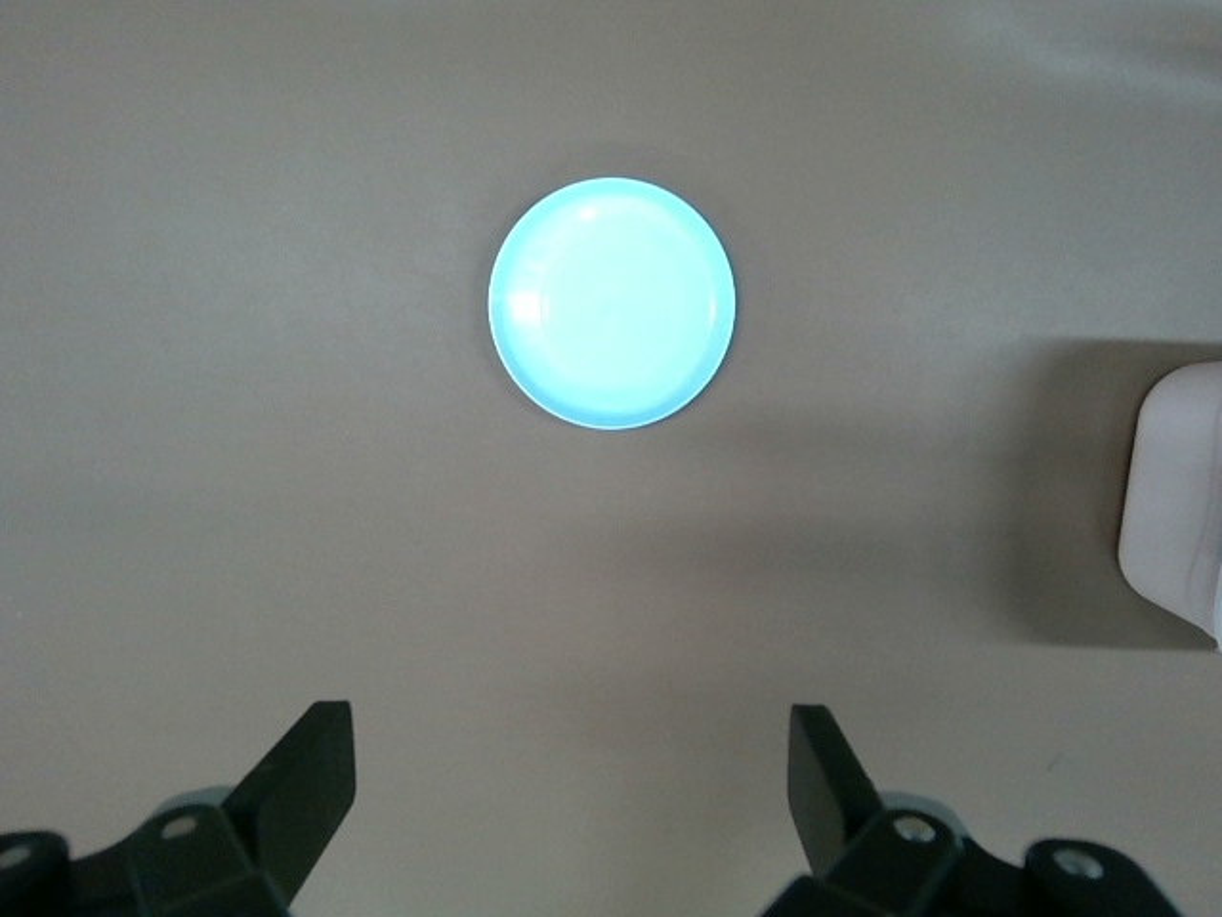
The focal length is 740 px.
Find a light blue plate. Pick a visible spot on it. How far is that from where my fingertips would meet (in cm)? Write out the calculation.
Where the fingertips would meet: at (570, 746), depth: about 16.4 cm
Light blue plate: at (613, 281), depth: about 56.4 cm
Forward = object depth - fingertip depth = 56.4 - 16.4 = 40.0 cm
Right of the fingertips: about 0.8 cm
Down from the fingertips: about -20.3 cm
Straight-line distance = sqrt(forward^2 + right^2 + down^2) = sqrt(40.0^2 + 0.8^2 + (-20.3)^2) = 44.9 cm
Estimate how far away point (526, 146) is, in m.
0.554
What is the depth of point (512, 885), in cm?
64.7
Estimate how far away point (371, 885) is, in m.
0.644
